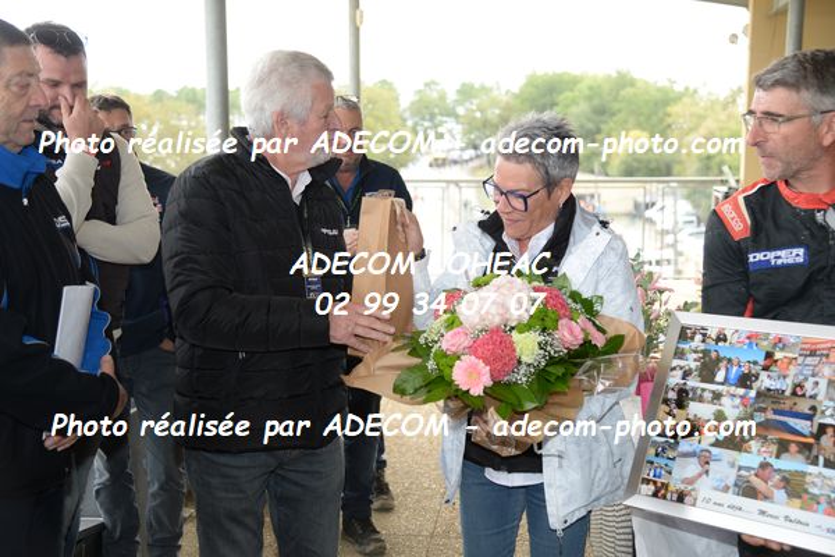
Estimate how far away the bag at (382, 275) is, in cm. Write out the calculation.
Edges: (394, 196), (394, 337)
Real span ≈ 28.1 cm
Span in the image = 337 - 196 = 141 px
Focal length ≈ 1160 px
Distance = focal length × real span / span in the image = 1160 × 28.1 / 141 = 231.2 cm
